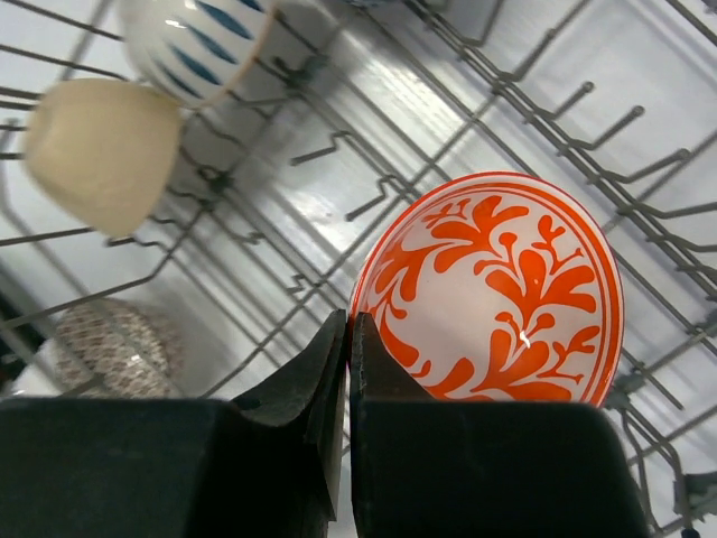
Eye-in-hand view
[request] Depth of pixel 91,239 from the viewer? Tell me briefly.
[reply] Close to 41.9 cm.
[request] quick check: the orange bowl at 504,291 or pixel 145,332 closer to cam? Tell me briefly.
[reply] The orange bowl at 504,291.
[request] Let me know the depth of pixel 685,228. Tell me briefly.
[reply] It's 27.6 cm away.
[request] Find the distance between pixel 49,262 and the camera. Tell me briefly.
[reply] That's 43.9 cm.
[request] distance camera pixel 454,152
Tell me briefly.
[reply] The camera is 30.9 cm from pixel 454,152.
